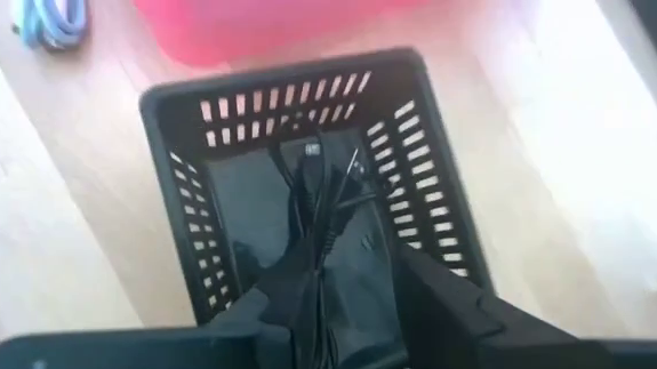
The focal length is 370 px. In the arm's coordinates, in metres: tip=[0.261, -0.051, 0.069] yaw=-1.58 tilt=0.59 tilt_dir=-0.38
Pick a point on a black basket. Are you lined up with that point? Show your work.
Black basket: at (311, 217)
Spot straight below the gripper: (304, 270)
Error right in the picture ≈ 0.001 m
Error up in the picture ≈ 0.025 m
Picture right, in the arm's axes = (cos(yaw), sin(yaw)) = (cos(-1.58), sin(-1.58)) = (-0.009, -1.000)
Picture up, in the arm's axes = (-sin(yaw), cos(yaw)) = (1.000, -0.009)
Move = error right · picture right + error up · picture up = 0.001 · (-0.009, -1.000) + 0.025 · (1.000, -0.009) = (0.025, -0.001) m
Target = tip + move = (0.261, -0.051) + (0.025, -0.001) = (0.286, -0.052) m
Distance to move = √(0.025² + (-0.001)²) = 0.025 m
Lined up (within 0.02 m)? 0.025 ≥ 0.02, so no
